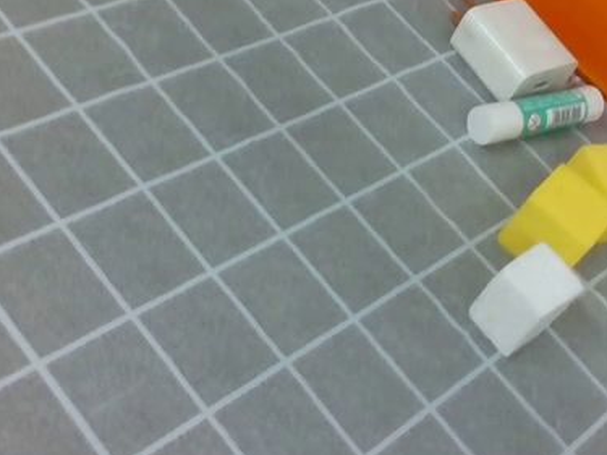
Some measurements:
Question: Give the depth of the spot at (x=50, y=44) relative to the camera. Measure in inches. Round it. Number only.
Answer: 17

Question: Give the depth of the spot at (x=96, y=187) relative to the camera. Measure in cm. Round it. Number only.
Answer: 41

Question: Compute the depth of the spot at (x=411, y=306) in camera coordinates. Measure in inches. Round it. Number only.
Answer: 17

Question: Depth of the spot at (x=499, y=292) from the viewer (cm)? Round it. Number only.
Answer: 40

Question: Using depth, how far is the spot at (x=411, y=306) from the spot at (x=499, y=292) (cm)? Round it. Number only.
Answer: 4

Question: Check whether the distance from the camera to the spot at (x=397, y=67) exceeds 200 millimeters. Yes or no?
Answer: yes

